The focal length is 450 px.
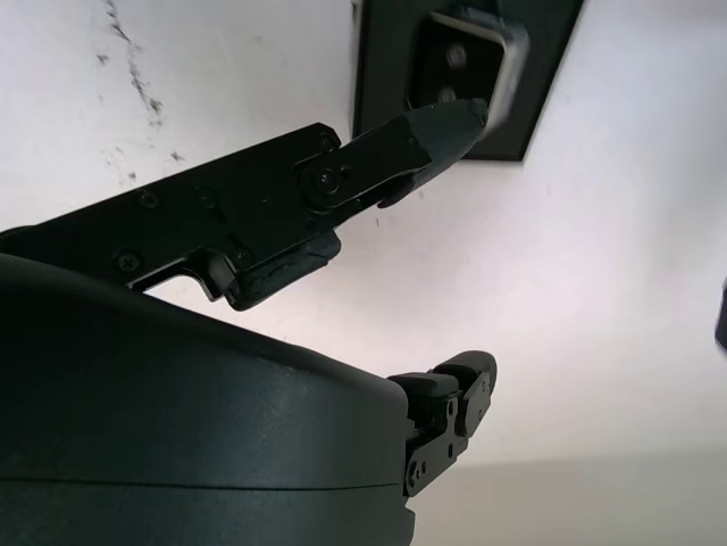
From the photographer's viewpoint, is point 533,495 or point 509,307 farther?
point 533,495

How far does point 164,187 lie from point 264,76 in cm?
16.5

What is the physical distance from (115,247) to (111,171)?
0.215 metres

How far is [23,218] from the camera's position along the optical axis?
0.271 meters

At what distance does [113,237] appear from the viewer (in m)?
0.072

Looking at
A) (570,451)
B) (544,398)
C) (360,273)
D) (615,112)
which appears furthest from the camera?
(570,451)

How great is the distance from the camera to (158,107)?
0.226 metres

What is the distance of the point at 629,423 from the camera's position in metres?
0.570

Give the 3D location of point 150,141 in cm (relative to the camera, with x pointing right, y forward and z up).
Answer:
(-12.0, 24.0, 7.2)

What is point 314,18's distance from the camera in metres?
0.202

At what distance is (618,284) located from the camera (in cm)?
36.0

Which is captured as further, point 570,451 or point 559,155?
point 570,451

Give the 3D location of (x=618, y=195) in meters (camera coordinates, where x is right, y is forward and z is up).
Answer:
(0.161, 0.290, 0.052)

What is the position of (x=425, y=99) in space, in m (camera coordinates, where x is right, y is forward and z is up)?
(0.023, 0.191, 0.075)

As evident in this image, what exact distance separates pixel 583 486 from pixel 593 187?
0.668 m

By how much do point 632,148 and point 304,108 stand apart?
0.634ft

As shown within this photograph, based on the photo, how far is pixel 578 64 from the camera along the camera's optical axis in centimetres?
22.5

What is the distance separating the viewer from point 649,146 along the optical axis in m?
0.264

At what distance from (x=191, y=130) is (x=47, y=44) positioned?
0.068 m

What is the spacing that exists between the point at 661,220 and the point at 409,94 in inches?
8.85

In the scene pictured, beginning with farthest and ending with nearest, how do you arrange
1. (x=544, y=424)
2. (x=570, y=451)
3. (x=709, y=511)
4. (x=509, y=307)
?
(x=709, y=511) > (x=570, y=451) > (x=544, y=424) > (x=509, y=307)

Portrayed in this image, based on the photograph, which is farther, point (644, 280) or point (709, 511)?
point (709, 511)

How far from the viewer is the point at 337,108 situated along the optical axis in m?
0.234
